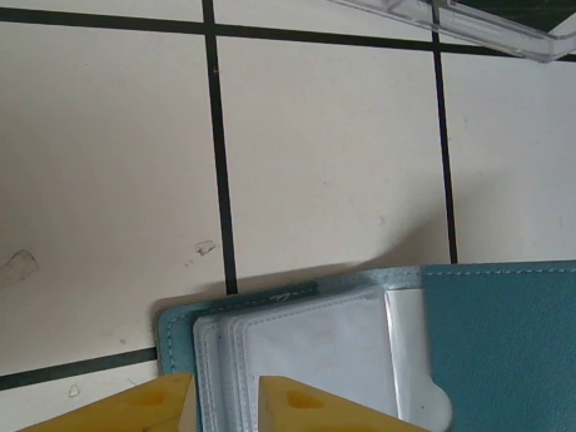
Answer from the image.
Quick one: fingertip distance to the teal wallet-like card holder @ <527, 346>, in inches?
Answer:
4.6 in.
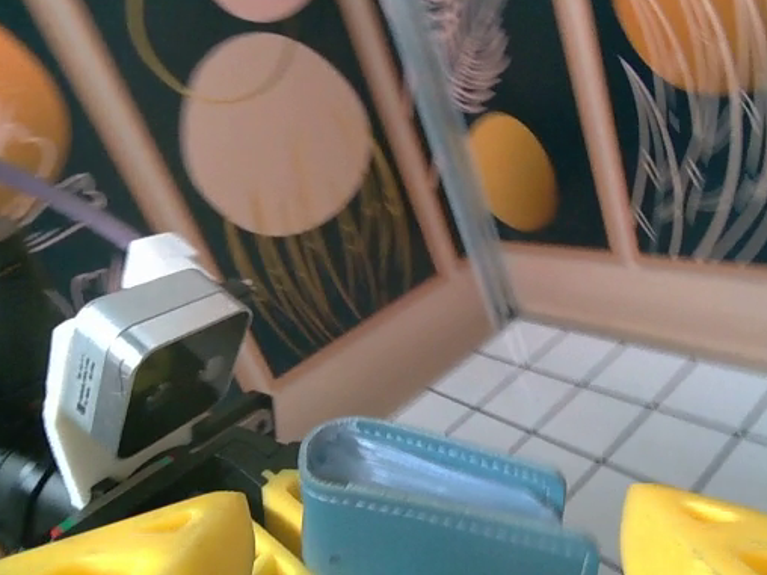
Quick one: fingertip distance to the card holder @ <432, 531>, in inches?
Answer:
1.8 in.
